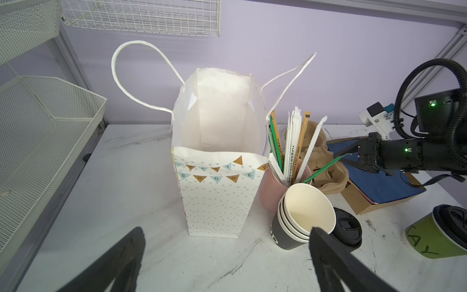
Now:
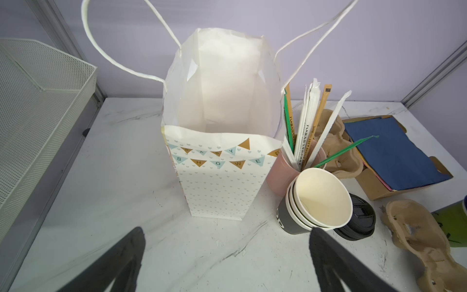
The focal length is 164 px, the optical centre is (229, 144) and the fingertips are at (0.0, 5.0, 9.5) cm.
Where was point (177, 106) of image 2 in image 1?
[180, 131]
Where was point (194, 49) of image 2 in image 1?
[194, 84]
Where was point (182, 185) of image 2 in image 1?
[183, 201]
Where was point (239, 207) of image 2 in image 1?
[235, 223]
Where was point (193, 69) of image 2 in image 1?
[193, 100]
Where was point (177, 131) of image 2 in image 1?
[184, 151]
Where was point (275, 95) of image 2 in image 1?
[262, 121]
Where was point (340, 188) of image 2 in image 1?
[325, 202]
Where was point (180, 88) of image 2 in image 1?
[183, 116]
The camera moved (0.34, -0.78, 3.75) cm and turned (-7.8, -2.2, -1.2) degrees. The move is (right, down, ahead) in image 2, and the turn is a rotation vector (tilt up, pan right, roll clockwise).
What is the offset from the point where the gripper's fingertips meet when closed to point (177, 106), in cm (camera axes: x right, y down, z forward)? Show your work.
Match in image 1: (180, 131)
Lens distortion: small
Without the rotation = (180, 131) rotated by (7.8, 2.2, 1.2) degrees = (186, 107)
Shift in x = 186 − 177 = 9 px, too small to triangulate
Depth ≈ 21.4 cm
Right of the camera ≈ -6.8 cm
Down from the camera ≈ -4.5 cm
Offset = (right, down, depth) − fingertips = (-6.8, -4.5, 21.4) − (0.0, 5.0, 9.5) = (-6.8, -9.5, 11.9) cm
Between the fingers? no
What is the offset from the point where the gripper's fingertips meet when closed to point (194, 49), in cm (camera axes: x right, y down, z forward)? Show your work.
Match in image 1: (194, 84)
Lens distortion: small
Without the rotation = (194, 84) rotated by (7.8, 2.2, 1.2) degrees = (200, 57)
Shift in y = 57 − 49 = 8 px, too small to triangulate
Depth ≈ 26.7 cm
Right of the camera ≈ -5.8 cm
Down from the camera ≈ -14.5 cm
Offset = (right, down, depth) − fingertips = (-5.8, -14.5, 26.7) − (0.0, 5.0, 9.5) = (-5.8, -19.5, 17.2) cm
Between the fingers? no
